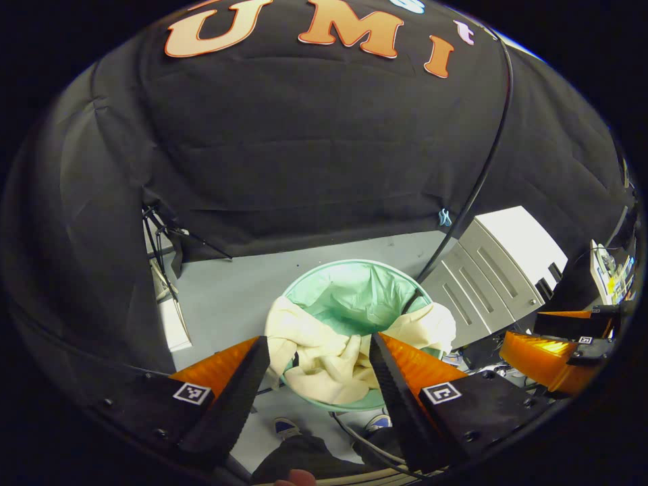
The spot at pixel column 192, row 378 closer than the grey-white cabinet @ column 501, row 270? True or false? true
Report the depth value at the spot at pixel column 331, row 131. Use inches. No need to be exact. approx. 24 in
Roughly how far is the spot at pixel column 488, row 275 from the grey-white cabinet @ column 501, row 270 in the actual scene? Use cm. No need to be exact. approx. 6 cm
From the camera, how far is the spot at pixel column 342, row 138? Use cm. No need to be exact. approx. 63 cm
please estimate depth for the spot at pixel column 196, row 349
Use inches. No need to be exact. approx. 27 in
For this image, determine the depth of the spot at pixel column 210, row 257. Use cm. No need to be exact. approx. 102 cm
